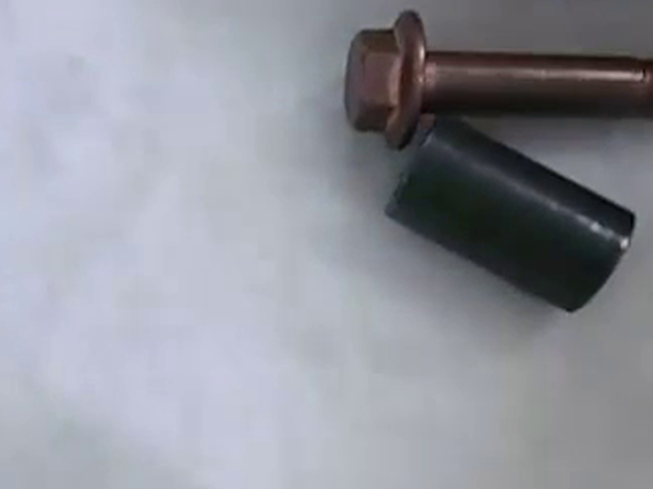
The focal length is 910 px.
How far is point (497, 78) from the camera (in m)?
0.146
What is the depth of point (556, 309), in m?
0.154
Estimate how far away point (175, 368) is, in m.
0.154
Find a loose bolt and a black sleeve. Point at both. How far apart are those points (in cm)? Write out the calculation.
Loose bolt: at (574, 84), depth ≈ 14.7 cm
Black sleeve: at (512, 214), depth ≈ 14.0 cm
Difference across the image ≈ 2.5 cm
Depth difference = 14.7 - 14.0 = 0.7 cm
Total distance = sqrt(difference across the image^2 + depth difference^2) = sqrt(2.5^2 + 0.7^2) = 2.6 cm
